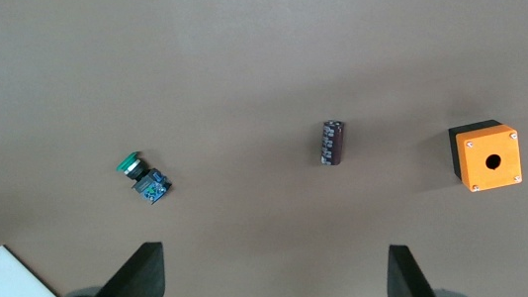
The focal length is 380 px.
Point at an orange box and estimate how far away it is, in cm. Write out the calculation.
Position in the image: (485, 150)
Edges: (481, 121), (492, 187)
Apparent size = sqrt((492 - 481)**2 + (187 - 121)**2) = 67 px
Actual size ~ 9.4 cm
Distance from the camera = focal length * actual size / apparent size = 380 * 9.4 / 67 = 53.3 cm
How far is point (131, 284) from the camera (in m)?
0.121
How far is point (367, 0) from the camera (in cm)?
53.5
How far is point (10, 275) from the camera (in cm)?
61.0
